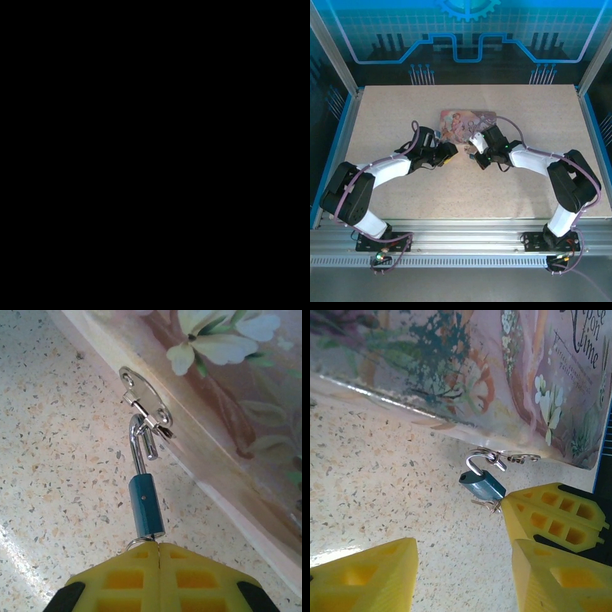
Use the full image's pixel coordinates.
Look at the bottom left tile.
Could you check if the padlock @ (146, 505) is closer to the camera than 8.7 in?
Yep

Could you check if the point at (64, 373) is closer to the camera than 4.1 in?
Nope

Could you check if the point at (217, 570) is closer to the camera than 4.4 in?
Yep

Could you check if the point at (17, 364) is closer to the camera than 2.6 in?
Nope

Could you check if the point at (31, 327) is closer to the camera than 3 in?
Nope

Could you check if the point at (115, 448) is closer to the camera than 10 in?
Yep

